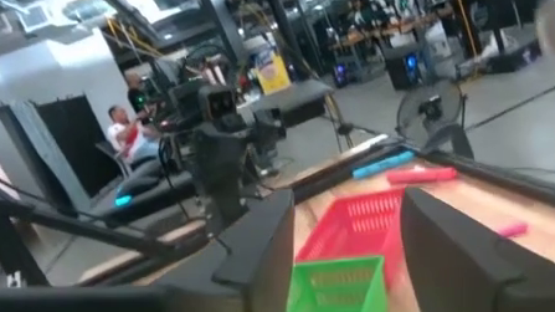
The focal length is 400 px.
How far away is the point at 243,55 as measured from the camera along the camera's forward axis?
136.5cm

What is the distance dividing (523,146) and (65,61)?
5.54 m

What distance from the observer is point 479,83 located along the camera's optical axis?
4.30 meters

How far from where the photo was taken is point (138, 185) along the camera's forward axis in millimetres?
1153

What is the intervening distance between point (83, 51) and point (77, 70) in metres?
0.27

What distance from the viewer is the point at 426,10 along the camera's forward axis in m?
5.07

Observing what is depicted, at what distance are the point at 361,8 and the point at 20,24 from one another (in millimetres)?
4351

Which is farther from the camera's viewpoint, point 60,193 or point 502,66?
point 60,193

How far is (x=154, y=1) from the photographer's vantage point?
494.9cm

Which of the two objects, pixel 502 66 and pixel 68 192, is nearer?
pixel 502 66

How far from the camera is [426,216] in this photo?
84 mm

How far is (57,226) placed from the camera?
0.73 m

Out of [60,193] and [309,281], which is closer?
[309,281]

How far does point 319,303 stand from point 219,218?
376 mm

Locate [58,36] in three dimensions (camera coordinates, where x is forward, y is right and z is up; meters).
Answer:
(5.485, -2.879, 1.587)

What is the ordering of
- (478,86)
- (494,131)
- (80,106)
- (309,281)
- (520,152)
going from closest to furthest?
(309,281), (520,152), (494,131), (478,86), (80,106)

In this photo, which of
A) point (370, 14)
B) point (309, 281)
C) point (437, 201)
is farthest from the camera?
point (370, 14)

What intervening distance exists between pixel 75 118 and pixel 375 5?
14.715 ft

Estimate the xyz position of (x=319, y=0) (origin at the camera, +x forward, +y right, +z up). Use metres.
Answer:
(5.433, 0.592, 2.150)

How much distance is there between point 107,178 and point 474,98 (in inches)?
201.76

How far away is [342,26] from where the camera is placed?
5510 mm

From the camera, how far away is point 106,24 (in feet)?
17.98

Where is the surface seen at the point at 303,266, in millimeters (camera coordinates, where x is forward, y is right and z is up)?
(461, 31, -125)
